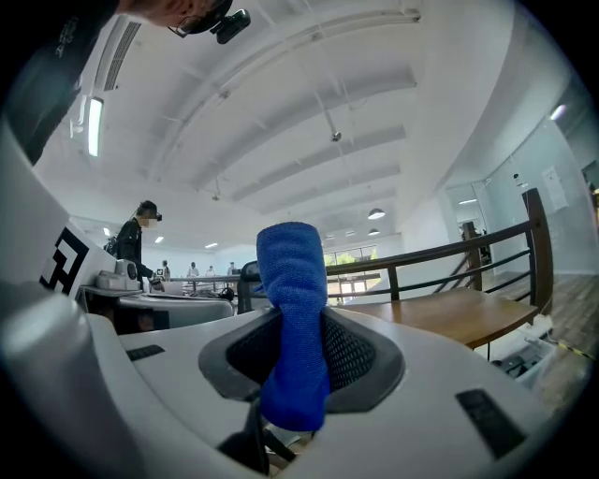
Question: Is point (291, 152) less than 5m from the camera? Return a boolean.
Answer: True

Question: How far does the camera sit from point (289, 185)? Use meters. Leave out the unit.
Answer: 4.28

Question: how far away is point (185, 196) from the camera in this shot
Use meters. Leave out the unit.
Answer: 3.46

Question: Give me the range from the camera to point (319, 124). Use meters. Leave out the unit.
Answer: 2.39

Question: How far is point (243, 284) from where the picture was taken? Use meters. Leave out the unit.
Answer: 1.13

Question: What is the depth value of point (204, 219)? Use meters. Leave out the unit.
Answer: 4.83

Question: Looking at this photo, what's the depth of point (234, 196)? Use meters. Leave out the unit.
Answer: 4.40

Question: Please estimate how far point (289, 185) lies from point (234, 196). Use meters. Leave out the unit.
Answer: 1.90

